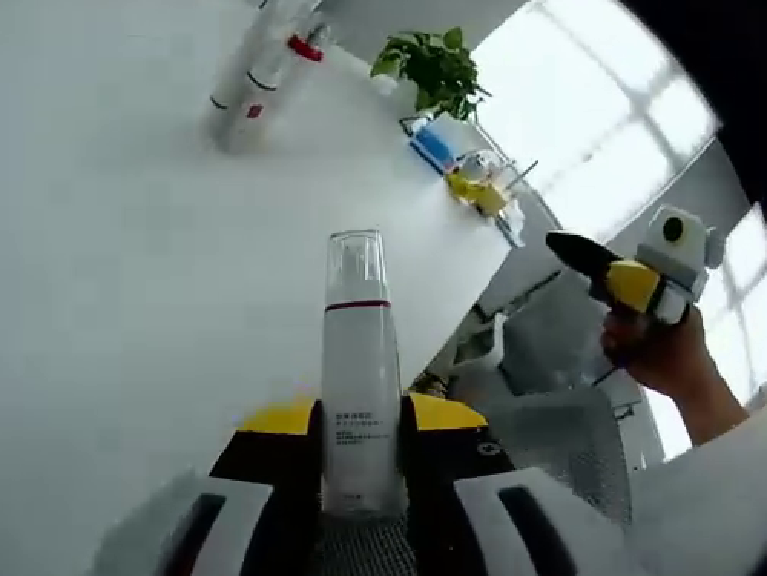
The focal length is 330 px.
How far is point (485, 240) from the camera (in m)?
0.81
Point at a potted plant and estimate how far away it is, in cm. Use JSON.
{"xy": [430, 69], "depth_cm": 92.9}
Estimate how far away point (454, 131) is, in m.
0.85
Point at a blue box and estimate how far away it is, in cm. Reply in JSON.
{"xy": [436, 145], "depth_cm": 86.6}
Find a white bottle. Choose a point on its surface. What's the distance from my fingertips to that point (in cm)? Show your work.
Where the fingertips would meet: at (349, 374), depth ≈ 12.4 cm
White bottle: at (361, 377), depth ≈ 10.0 cm
Forward = object depth - fingertip depth = 10.0 - 12.4 = -2.4 cm
Right of the fingertips ≈ 0.4 cm
Down from the fingertips ≈ -0.9 cm
Total distance = sqrt(forward^2 + right^2 + down^2) = sqrt((-2.4)^2 + 0.4^2 + (-0.9)^2) = 2.6 cm
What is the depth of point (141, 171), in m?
0.22
